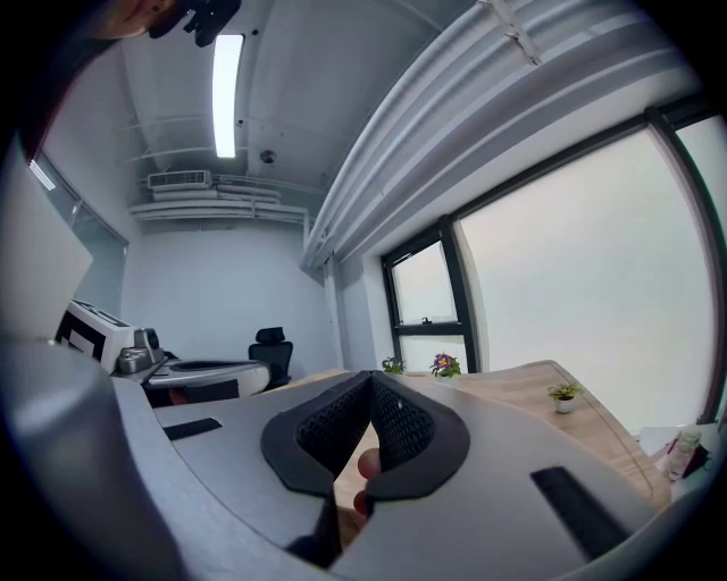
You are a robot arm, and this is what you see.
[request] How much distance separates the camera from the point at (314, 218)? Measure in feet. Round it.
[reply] 8
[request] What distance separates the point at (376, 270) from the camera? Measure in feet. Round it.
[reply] 6
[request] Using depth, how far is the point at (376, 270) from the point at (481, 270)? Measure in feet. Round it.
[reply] 4
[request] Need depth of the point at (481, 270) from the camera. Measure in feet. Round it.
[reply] 4
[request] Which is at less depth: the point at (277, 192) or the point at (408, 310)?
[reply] point at (408, 310)
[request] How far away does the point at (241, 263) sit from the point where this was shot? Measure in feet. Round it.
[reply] 7
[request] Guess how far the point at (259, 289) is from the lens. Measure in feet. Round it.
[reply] 7
